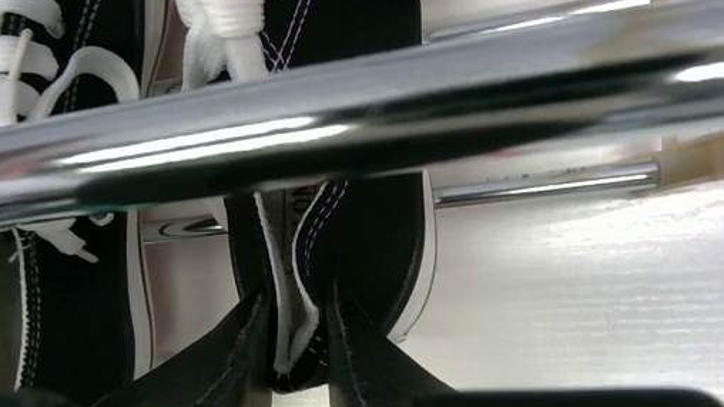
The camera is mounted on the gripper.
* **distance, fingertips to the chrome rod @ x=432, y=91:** 8.5 cm.
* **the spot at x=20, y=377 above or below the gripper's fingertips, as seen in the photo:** Below.
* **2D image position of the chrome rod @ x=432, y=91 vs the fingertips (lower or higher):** Higher.
